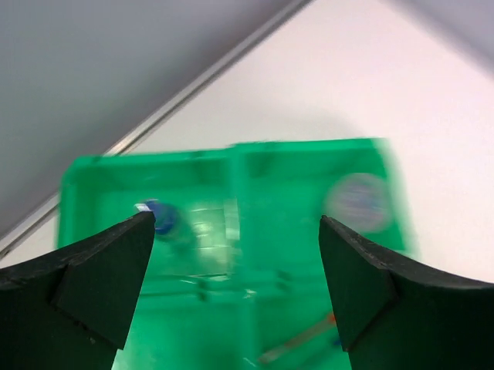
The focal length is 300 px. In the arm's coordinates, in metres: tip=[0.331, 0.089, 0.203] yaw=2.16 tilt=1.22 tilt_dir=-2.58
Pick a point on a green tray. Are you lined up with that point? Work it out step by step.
Green tray: at (221, 301)
Where the gripper would land if lowered vertically: (225, 259)
Error right in the image ≈ -0.003 m
Error up in the image ≈ -0.039 m
Image right, in the arm's axes = (cos(yaw), sin(yaw)) = (cos(2.16), sin(2.16)) = (-0.556, 0.831)
Image up, in the arm's axes = (-sin(yaw), cos(yaw)) = (-0.831, -0.556)
Move = error right × image right + error up × image up = -0.003 × (-0.556, 0.831) + (-0.039) × (-0.831, -0.556) = (0.034, 0.019) m
Goal = tip + move = (0.331, 0.089) + (0.034, 0.019) = (0.365, 0.108) m
Distance to move = √(0.034² + 0.019²) = 0.039 m
Lined up (within 0.02 m)? 0.039 ≥ 0.02, so no
